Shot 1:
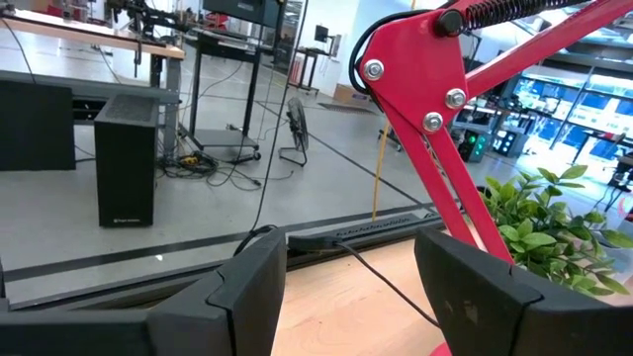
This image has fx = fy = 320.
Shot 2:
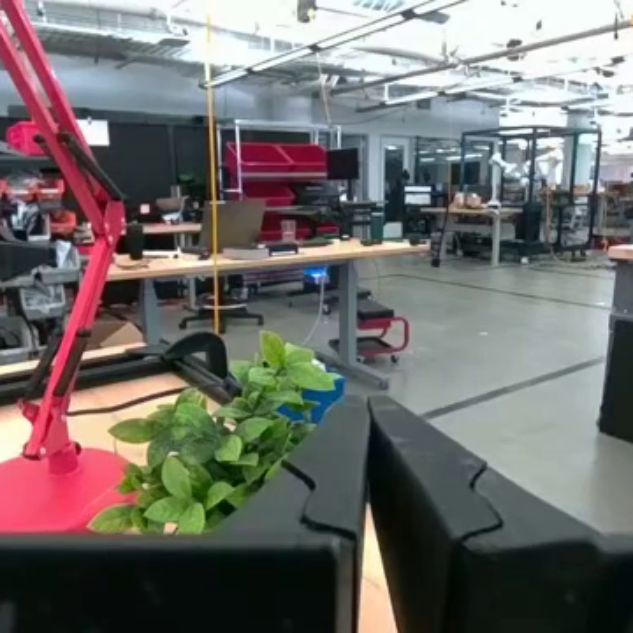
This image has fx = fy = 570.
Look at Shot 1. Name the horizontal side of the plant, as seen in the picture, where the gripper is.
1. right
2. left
2
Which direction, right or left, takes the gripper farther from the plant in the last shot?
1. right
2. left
1
